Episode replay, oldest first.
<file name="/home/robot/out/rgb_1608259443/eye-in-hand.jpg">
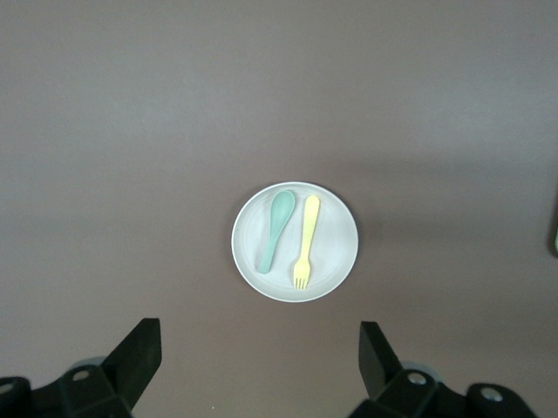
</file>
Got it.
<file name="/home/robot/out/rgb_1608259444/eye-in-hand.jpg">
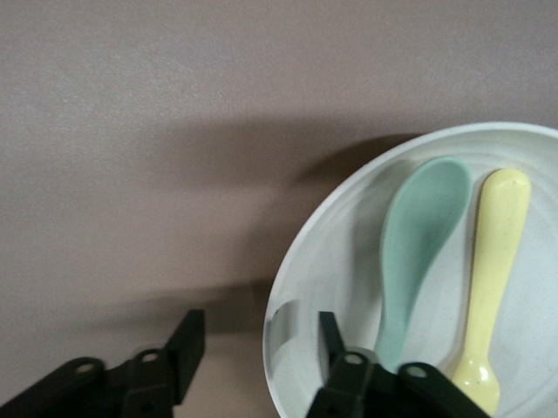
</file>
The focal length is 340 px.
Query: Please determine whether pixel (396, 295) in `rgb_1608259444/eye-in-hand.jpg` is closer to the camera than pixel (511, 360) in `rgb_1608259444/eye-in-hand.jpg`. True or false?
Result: true
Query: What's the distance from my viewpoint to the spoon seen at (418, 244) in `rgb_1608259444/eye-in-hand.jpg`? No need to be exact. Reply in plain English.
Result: It's about 16 centimeters away.
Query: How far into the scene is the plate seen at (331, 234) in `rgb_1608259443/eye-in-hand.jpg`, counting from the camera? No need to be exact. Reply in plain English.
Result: Approximately 55 centimeters.
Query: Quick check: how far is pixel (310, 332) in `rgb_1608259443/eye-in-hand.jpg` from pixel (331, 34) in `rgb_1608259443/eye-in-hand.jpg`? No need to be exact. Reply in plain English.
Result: Around 48 centimeters.
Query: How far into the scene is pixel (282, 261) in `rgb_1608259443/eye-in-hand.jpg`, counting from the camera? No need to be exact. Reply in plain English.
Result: The camera is 56 centimeters from pixel (282, 261) in `rgb_1608259443/eye-in-hand.jpg`.
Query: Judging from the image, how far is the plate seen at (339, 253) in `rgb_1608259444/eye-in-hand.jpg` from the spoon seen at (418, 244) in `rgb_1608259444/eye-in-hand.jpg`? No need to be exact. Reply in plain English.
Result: Approximately 4 centimeters.
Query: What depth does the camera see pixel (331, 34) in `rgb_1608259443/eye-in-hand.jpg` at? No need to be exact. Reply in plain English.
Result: Pixel (331, 34) in `rgb_1608259443/eye-in-hand.jpg` sits about 49 centimeters away.
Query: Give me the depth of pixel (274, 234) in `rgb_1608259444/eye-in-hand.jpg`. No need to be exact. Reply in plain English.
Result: Somewhere near 17 centimeters.
